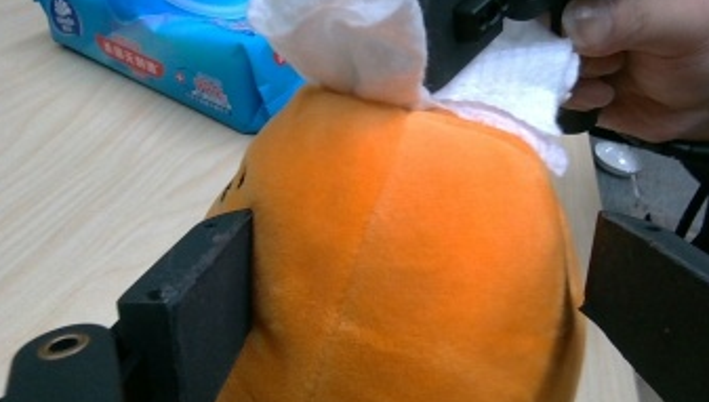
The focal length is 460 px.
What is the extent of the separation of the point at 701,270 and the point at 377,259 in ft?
0.17

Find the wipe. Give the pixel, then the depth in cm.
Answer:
[352,17], 8.1 cm

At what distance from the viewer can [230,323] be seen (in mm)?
80

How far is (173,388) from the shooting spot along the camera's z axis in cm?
6.4

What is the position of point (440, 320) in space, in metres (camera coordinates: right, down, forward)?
(0.016, 0.023, 0.086)

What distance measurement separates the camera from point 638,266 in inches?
3.09

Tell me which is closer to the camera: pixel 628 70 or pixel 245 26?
pixel 628 70

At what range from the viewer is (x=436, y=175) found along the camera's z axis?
9.2 centimetres

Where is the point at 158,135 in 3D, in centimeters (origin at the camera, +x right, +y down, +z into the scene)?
(-12.4, -4.1, 29.8)

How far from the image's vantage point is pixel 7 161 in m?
0.27

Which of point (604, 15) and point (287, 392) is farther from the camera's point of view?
point (604, 15)

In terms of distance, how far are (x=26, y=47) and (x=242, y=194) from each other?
361mm

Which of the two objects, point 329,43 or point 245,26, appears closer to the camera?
point 329,43

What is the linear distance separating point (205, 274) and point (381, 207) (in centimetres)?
3.5

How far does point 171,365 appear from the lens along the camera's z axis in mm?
63

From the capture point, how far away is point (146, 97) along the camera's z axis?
32.7 cm

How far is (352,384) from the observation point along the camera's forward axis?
0.285ft

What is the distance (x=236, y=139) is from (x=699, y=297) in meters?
0.28

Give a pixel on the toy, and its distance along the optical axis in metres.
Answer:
(400, 270), 0.087 metres
